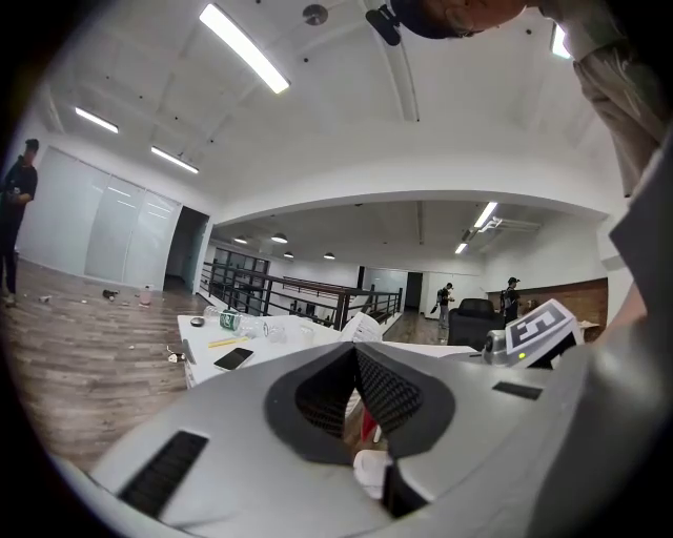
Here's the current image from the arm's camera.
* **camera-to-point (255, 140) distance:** 2.43 m
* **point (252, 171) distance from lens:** 3.14 m
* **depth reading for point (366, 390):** 0.08 m
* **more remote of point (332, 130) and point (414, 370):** Point (332, 130)
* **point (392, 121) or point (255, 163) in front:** Point (392, 121)
